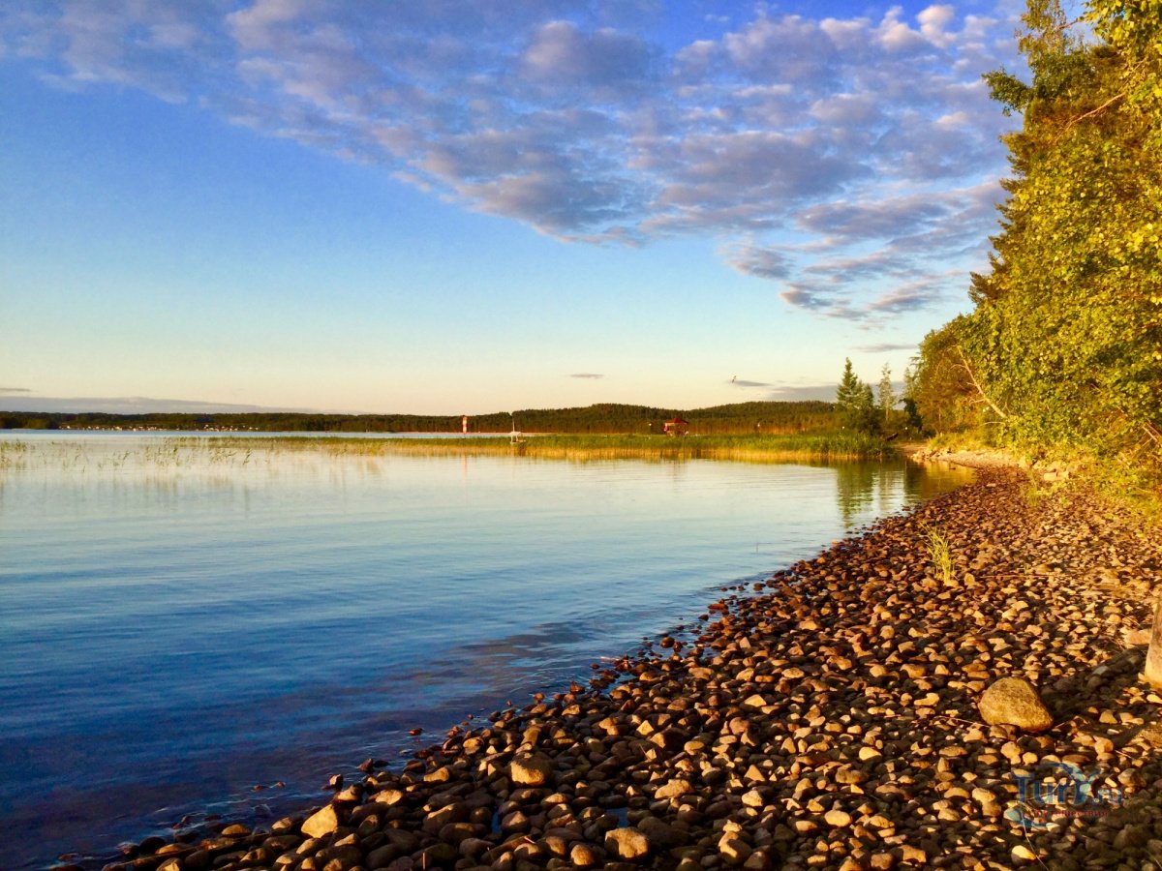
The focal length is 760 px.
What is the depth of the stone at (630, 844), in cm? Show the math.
Opposite edges: (604, 843), (649, 844)
Actual size ≈ 38.6 cm
Size in pixels = √((649 - 604)² + (844 - 843)²) = 45 px
Depth = focal length · actual size / size in pixels = 760 · 38.6 / 45 = 651.9 cm
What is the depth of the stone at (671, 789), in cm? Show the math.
Opposite edges: (654, 796), (693, 788)
Actual size ≈ 40.0 cm
Size in pixels = √((693 - 654)² + (796 - 788)²) = 40 px
Depth = focal length · actual size / size in pixels = 760 · 40.0 / 40 = 760.0 cm
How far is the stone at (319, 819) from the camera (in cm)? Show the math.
Opposite edges: (301, 831), (337, 813)
Actual size ≈ 38.0 cm
Size in pixels = √((337 - 301)² + (831 - 813)²) = 40 px
Depth = focal length · actual size / size in pixels = 760 · 38.0 / 40 = 722.0 cm
